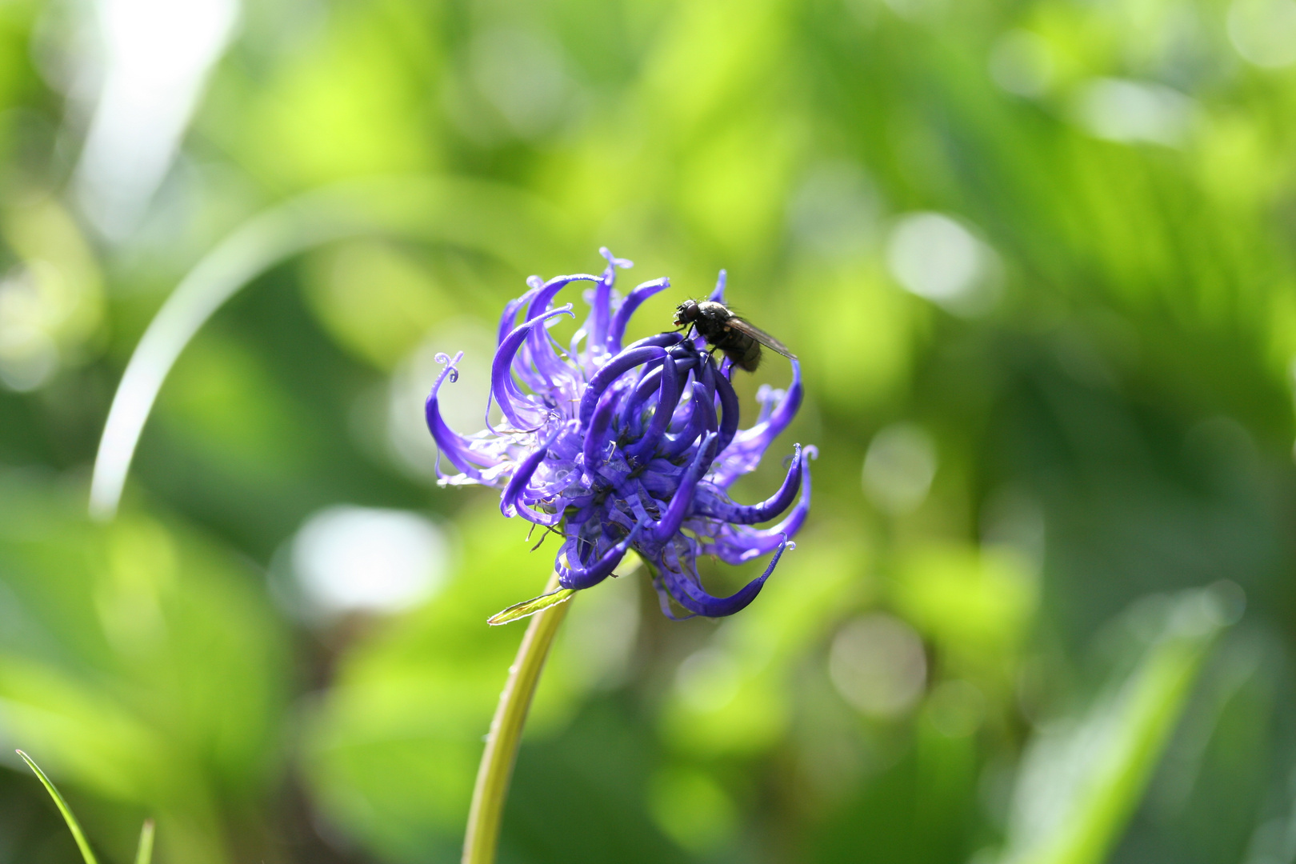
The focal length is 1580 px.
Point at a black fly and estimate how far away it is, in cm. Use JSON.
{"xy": [729, 332], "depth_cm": 9.5}
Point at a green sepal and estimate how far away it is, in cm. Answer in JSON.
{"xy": [530, 606], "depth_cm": 8.4}
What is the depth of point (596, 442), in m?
0.087
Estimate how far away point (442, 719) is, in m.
0.132
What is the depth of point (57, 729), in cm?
14.0
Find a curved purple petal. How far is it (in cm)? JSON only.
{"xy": [719, 604], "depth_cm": 8.5}
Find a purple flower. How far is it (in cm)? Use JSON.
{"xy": [626, 446], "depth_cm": 9.0}
